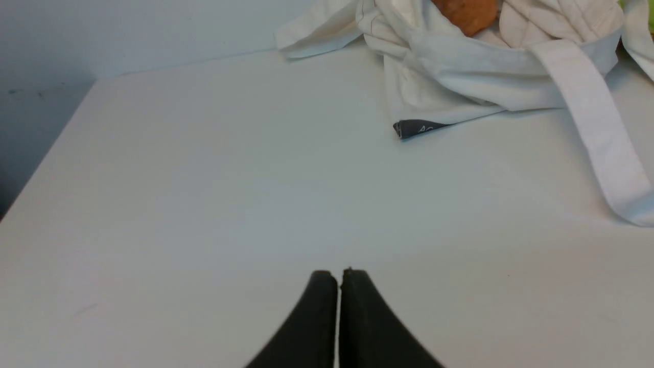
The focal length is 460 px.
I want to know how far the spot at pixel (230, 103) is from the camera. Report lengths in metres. 0.478 metres
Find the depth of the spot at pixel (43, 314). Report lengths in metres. 0.306 metres
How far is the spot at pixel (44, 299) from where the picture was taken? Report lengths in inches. 12.5 inches
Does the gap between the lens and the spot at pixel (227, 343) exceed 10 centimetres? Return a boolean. true
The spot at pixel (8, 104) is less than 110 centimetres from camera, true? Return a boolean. true
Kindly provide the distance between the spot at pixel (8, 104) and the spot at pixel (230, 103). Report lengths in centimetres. 34.6 centimetres
